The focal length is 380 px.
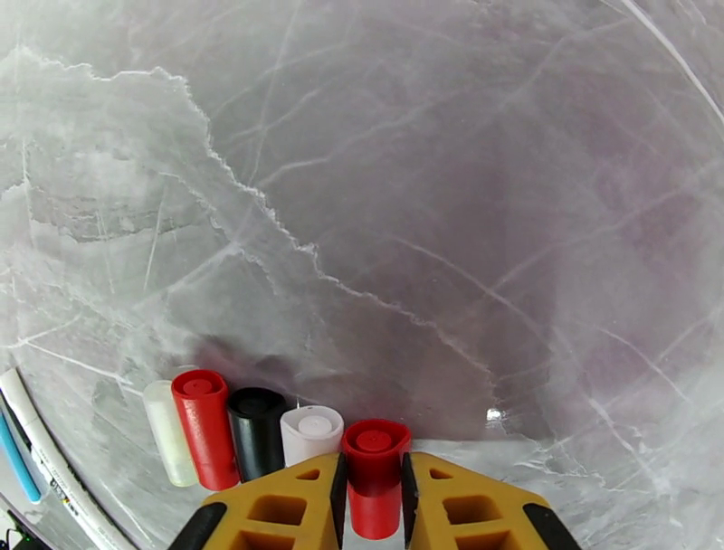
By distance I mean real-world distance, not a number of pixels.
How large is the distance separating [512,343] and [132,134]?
123 millimetres

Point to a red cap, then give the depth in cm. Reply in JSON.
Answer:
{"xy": [374, 453], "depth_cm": 8.5}

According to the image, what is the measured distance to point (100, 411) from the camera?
121 millimetres

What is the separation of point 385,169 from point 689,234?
0.087 metres

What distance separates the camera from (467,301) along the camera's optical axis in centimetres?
9.0

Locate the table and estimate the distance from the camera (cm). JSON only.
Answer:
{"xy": [452, 182], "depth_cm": 8.4}

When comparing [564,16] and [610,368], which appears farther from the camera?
[610,368]

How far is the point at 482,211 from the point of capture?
0.277 ft

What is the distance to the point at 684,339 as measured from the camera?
8.3 centimetres

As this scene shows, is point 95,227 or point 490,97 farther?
point 95,227

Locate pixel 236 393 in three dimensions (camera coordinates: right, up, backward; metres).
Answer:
(-0.037, -0.032, -0.098)

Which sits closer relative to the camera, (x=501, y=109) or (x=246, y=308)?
(x=501, y=109)

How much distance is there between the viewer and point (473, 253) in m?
0.087

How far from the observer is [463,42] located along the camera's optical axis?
0.075 m

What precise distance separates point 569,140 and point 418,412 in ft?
0.263

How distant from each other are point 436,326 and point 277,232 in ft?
0.148

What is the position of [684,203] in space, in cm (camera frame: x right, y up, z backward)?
(8.6, 2.0, -7.5)

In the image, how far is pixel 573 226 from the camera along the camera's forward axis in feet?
0.270

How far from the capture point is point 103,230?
0.328 feet
